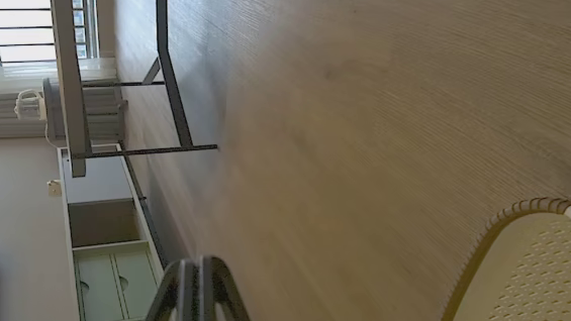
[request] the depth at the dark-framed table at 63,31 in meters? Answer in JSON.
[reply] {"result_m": 1.24}
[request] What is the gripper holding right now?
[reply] Nothing
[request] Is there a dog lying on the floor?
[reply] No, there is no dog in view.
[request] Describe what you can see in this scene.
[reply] The view is turned on its side and shows a room with a wood-look floor, a table on dark legs and a low cabinet with pale green fronts against the wall. There is a bright window with curtains beyond the table. A cream, perforated object with a stitched edge is partly visible close to the camera.
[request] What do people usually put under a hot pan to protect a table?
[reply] A trivet or heatproof mat
